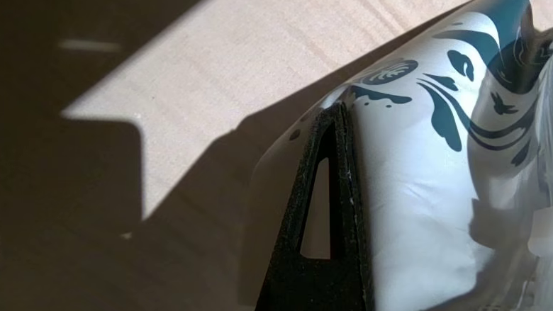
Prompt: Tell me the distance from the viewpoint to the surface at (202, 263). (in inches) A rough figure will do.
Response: 8 in.

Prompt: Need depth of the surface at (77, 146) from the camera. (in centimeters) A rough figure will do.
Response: 19 cm.

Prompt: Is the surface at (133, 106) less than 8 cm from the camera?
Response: Nope.

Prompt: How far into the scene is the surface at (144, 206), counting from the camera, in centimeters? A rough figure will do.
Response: 19 cm.

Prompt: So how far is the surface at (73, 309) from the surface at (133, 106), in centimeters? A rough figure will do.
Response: 8 cm.

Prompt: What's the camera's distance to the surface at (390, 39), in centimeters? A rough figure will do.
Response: 24 cm.

